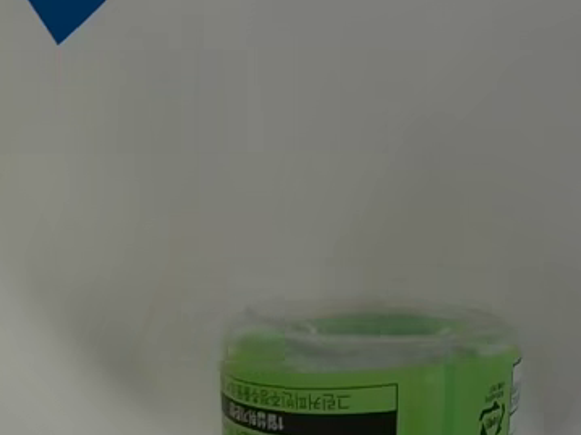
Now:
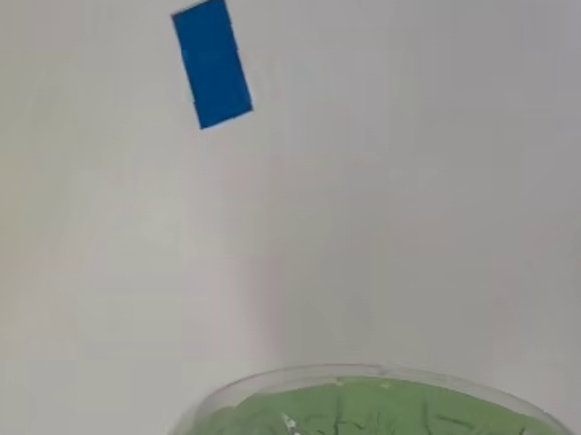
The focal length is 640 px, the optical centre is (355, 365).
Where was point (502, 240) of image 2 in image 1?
[440, 43]
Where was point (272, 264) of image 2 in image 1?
[192, 172]
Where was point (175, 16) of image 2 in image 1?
out of view
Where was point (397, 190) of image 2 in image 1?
[300, 30]
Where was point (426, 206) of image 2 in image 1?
[339, 37]
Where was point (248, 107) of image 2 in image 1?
out of view
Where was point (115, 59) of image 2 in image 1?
out of view
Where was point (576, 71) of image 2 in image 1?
out of view
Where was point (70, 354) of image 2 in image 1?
[12, 359]
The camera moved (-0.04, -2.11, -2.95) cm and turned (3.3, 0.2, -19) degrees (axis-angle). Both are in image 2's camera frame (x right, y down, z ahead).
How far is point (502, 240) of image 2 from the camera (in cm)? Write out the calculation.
Match in image 1: (440, 43)
Lens distortion: small
Corrected for the turn = (440, 43) rotated by (-3.3, -0.2, 19) degrees = (527, 131)
Disparity in y = 131 − 240 = -109 px
Pixels from centre = 131 − 365 = -234 px
Depth = (focal length × move down − pixels from centre × move ahead) / disparity = (640 × (-2.11) − (-234) × (-2.95)) / (-109) = (-1350.4 − 690.3) / (-109) = -2040.7 / (-109) = 18.7 cm
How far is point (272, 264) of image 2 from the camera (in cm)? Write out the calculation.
Match in image 1: (192, 172)
Lens distortion: small
Corrected for the turn = (192, 172) rotated by (-3.3, -0.2, 19) degrees = (257, 169)
Disparity in y = 169 − 264 = -95 px
Pixels from centre = 169 − 365 = -196 px
Depth = (focal length × move down − pixels from centre × move ahead) / disparity = (640 × (-2.11) − (-196) × (-2.95)) / (-95) = (-1350.4 − 578.2) / (-95) = -1928.6 / (-95) = 20.3 cm
